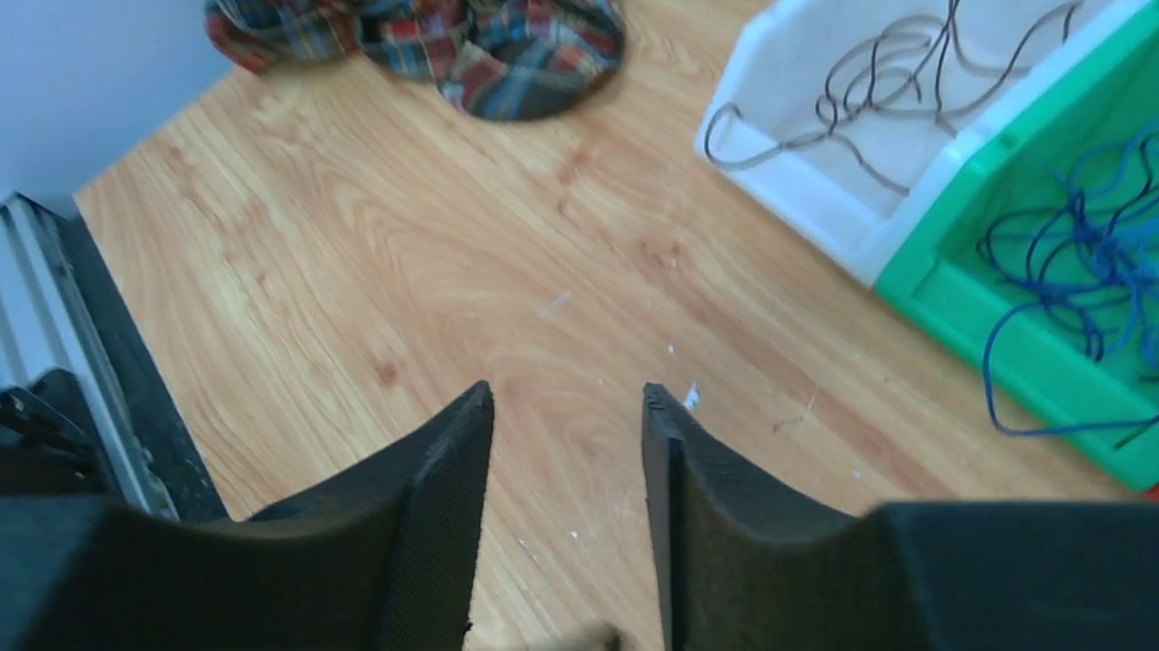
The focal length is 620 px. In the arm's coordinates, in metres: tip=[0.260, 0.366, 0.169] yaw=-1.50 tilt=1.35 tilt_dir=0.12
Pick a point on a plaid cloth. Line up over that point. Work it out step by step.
Plaid cloth: pixel (512, 40)
Where the gripper would land: (659, 512)
Offset right in the picture ≈ -0.081 m
Offset up in the picture ≈ 0.304 m
Picture right, in the arm's axes = (cos(yaw), sin(yaw)) = (cos(-1.50), sin(-1.50)) = (0.071, -0.997)
Picture up, in the arm's axes = (-sin(yaw), cos(yaw)) = (0.997, 0.071)
Move = offset right × picture right + offset up × picture up = -0.081 × (0.071, -0.997) + 0.304 × (0.997, 0.071) = (0.297, 0.102) m
Target = tip + move = (0.260, 0.366) + (0.297, 0.102) = (0.557, 0.468) m
Length of the move = √(0.297² + 0.102²) = 0.314 m
Lined up already (within 0.02 m)? 0.314 ≥ 0.02, so no
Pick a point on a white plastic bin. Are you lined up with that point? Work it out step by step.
White plastic bin: pixel (851, 214)
Where the gripper would land: (659, 512)
Offset right in the picture ≈ 0.100 m
Offset up in the picture ≈ 0.118 m
Picture right, in the arm's axes = (cos(yaw), sin(yaw)) = (cos(-1.50), sin(-1.50)) = (0.071, -0.997)
Picture up, in the arm's axes = (-sin(yaw), cos(yaw)) = (0.997, 0.071)
Move = offset right × picture right + offset up × picture up = 0.100 × (0.071, -0.997) + 0.118 × (0.997, 0.071) = (0.125, -0.091) m
Target = tip + move = (0.260, 0.366) + (0.125, -0.091) = (0.385, 0.275) m
Length of the move = √(0.125² + (-0.091)²) = 0.155 m
Lined up (within 0.02 m)? 0.155 ≥ 0.02, so no
